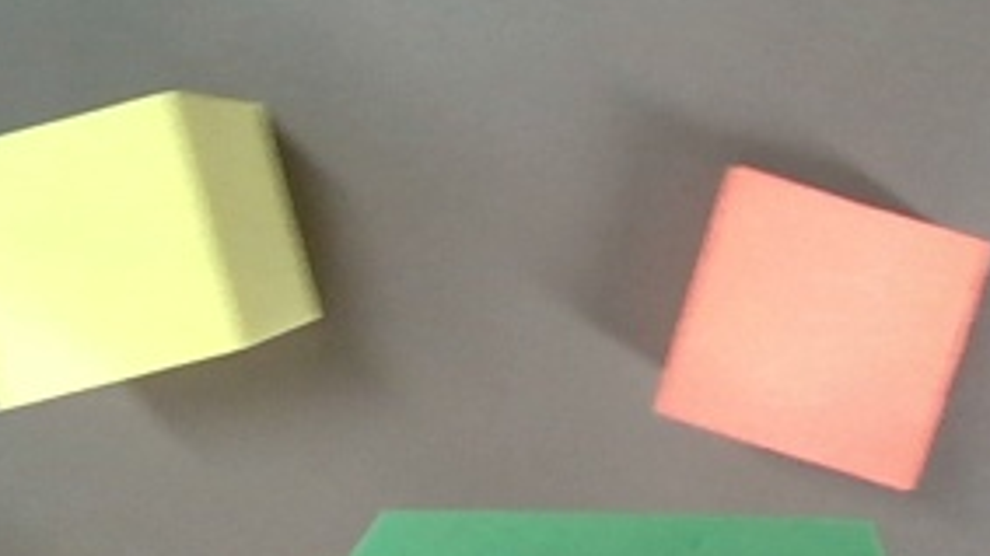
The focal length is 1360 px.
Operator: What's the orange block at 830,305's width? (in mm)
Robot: ~63 mm
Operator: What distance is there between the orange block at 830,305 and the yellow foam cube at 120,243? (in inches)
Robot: ~6.3 in
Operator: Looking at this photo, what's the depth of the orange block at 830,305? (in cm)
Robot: ~30.9 cm
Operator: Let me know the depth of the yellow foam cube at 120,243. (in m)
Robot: ~0.305 m
